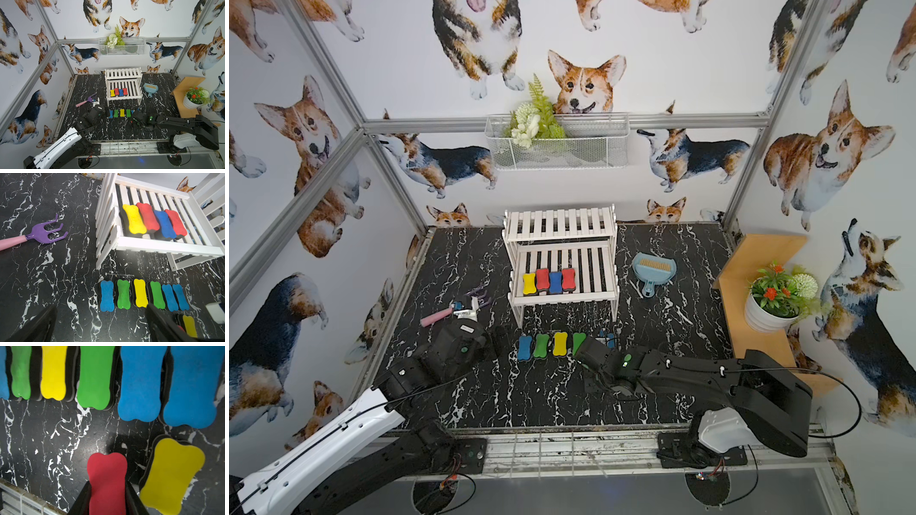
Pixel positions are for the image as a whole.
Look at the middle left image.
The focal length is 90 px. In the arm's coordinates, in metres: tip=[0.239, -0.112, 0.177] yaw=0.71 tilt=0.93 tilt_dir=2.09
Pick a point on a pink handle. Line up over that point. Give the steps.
Pink handle: at (13, 241)
Where the gripper would land: (86, 305)
Offset right in the picture ~ -0.202 m
Offset up in the picture ~ 0.145 m
Picture right, in the arm's axes = (cos(yaw), sin(yaw)) = (cos(0.71), sin(0.71)) = (0.758, 0.652)
Picture up, in the arm's axes = (-sin(yaw), cos(yaw)) = (-0.652, 0.758)
Move = offset right * picture right + offset up * picture up = -0.202 * (0.758, 0.652) + 0.145 * (-0.652, 0.758) = (-0.248, -0.022) m
Goal = tip + move = (0.239, -0.112) + (-0.248, -0.022) = (-0.009, -0.134) m
Length of the move = sqrt((-0.248)**2 + (-0.022)**2) = 0.249 m
Lined up to begin with (within 0.02 m)? 0.249 >= 0.02, so no
